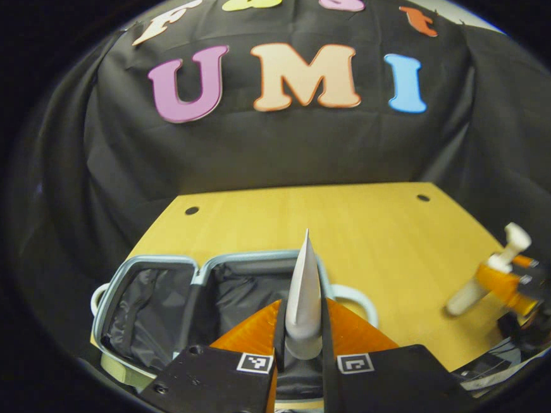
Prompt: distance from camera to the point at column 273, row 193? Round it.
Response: 72 centimeters

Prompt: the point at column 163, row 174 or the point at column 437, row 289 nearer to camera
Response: the point at column 437, row 289

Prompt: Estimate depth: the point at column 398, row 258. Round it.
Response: 38 centimeters

